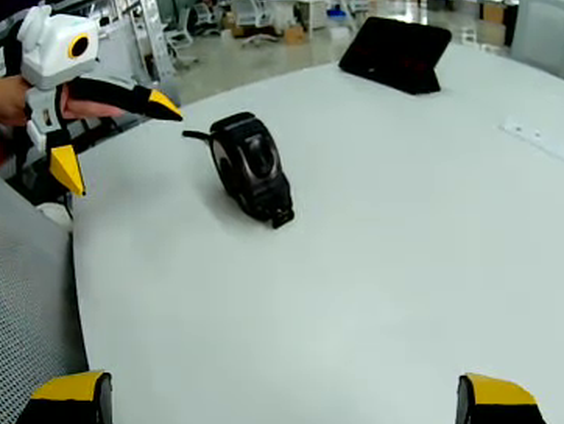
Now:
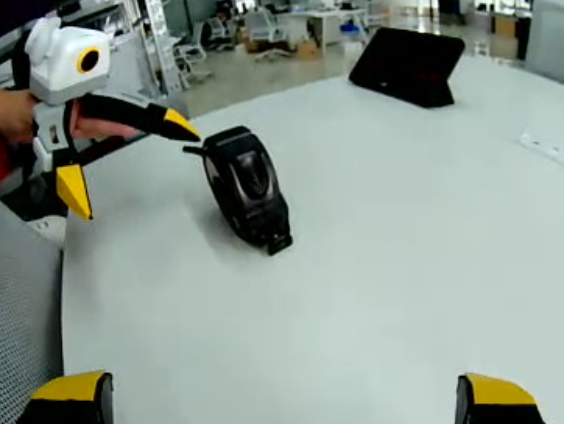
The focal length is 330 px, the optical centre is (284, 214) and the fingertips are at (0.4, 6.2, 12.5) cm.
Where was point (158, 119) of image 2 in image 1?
[143, 100]
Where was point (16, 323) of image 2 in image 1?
[32, 304]
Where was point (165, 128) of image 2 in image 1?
[151, 109]
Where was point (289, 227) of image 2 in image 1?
[291, 202]
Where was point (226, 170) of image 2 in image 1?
[235, 152]
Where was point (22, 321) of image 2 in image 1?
[35, 302]
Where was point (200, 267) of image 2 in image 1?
[205, 244]
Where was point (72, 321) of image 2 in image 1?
[86, 300]
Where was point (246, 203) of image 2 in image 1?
[253, 181]
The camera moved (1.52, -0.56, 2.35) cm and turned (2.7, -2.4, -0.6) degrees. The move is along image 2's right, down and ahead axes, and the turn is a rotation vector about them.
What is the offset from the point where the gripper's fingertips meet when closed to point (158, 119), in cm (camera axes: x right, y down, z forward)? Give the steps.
Match in image 1: (143, 100)
Lens distortion: too large to triangulate
Estimated depth ≈ 28.3 cm
Right of the camera ≈ -11.8 cm
Down from the camera ≈ -8.9 cm
From the fingertips = (right, down, depth) - fingertips = (-11.8, -8.9, 28.3) - (0.4, 6.2, 12.5) = (-12.2, -15.1, 15.8) cm
Between the fingers? no
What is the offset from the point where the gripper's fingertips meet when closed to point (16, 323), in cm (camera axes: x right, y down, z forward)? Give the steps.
Match in image 1: (32, 304)
Lens distortion: too large to triangulate
Estimated depth ≈ 19.9 cm
Right of the camera ≈ -22.7 cm
Down from the camera ≈ 9.2 cm
From the fingertips = (right, down, depth) - fingertips = (-22.7, 9.2, 19.9) - (0.4, 6.2, 12.5) = (-23.1, 3.0, 7.4) cm
Between the fingers? no
